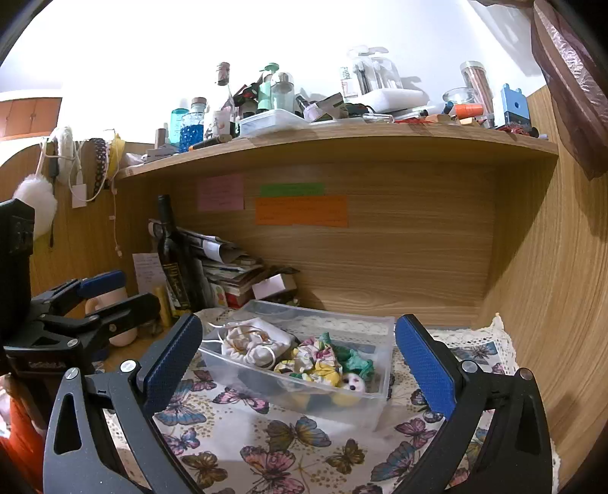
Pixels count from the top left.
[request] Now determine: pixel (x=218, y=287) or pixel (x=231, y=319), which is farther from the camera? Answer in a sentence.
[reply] The farther one is pixel (x=218, y=287).
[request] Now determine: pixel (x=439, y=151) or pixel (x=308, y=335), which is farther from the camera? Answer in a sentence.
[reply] The farther one is pixel (x=308, y=335).
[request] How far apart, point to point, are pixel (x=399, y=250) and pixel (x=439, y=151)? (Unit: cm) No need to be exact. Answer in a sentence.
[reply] My estimate is 22 centimetres.
